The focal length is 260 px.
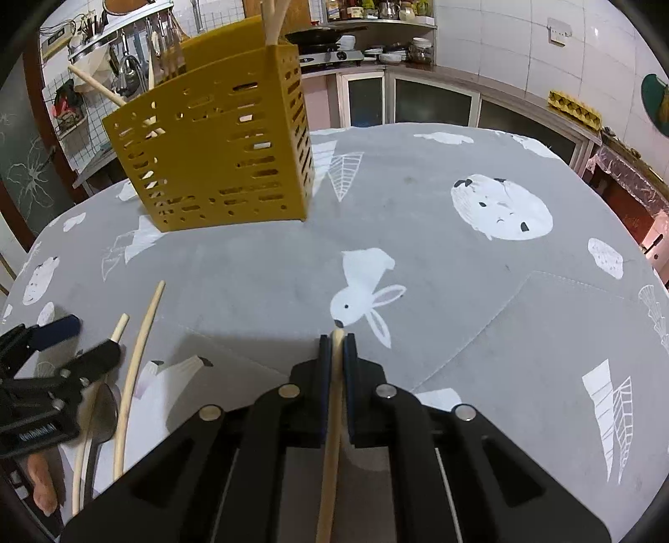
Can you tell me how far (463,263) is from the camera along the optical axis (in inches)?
5.92

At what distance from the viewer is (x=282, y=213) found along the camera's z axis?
0.620ft

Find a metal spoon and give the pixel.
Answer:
(100,417)

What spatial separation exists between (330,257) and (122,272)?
0.19m

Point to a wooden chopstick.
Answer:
(332,417)

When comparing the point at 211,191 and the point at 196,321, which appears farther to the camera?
the point at 211,191

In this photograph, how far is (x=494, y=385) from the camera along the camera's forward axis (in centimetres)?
10.2

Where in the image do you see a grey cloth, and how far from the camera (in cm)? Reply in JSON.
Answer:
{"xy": [460, 259], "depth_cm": 15.2}

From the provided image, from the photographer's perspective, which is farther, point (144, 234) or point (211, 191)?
point (144, 234)

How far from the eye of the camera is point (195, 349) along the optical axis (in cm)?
12.7

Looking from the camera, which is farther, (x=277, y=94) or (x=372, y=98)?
(x=372, y=98)

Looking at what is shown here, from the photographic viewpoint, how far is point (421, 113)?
3.579 ft

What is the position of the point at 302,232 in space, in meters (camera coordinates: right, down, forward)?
(-0.024, -0.030, 0.181)

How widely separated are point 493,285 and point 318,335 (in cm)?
10.9

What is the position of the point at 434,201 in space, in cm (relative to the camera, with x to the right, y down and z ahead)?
(7.9, -5.8, 19.0)

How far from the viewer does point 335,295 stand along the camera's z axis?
0.473ft

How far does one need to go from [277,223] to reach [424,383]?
14.8 centimetres

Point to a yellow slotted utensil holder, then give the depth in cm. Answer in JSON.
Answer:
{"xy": [218, 146], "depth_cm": 14.3}

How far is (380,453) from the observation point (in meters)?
0.09

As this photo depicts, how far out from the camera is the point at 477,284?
0.14m

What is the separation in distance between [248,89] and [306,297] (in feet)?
0.42
